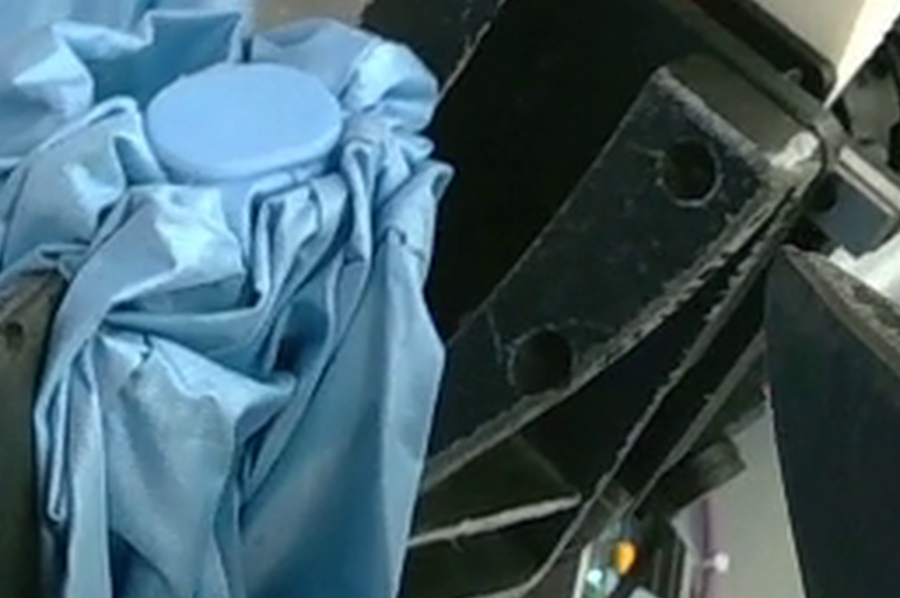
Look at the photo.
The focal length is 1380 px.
> Estimate the camera's range to the round blue tip cap at (232, 124).
A) 0.151 meters
B) 0.250 meters
A
> Do you know how wide the round blue tip cap at (232, 124) is?
A) 0.021 meters
B) 0.010 meters
A
